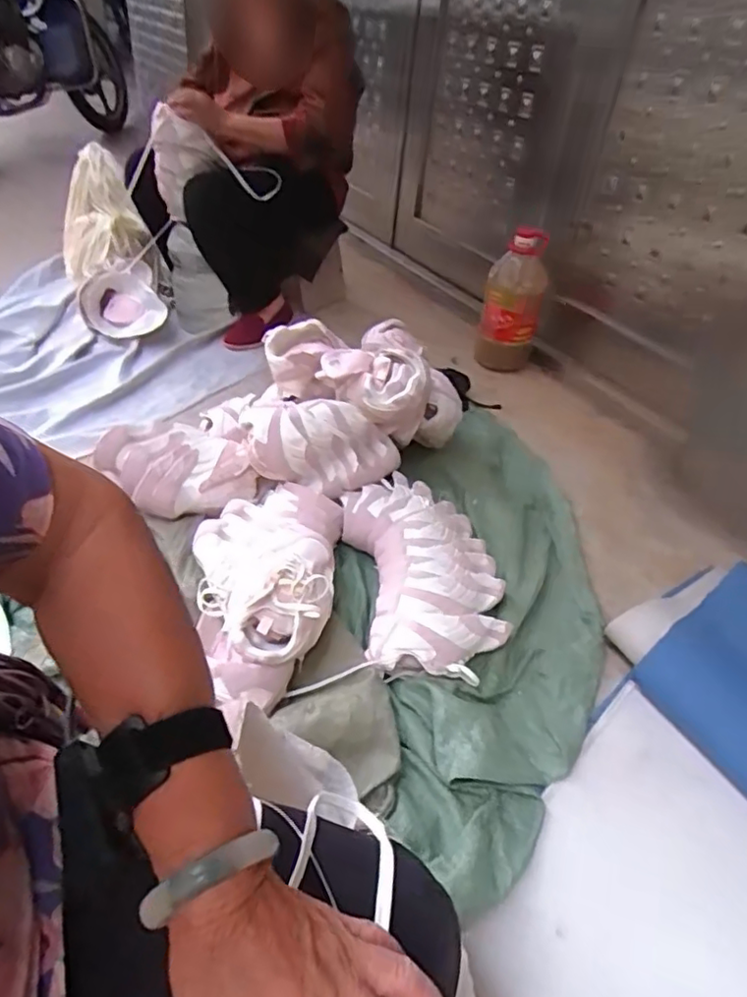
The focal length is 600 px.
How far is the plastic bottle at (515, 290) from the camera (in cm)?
154.0
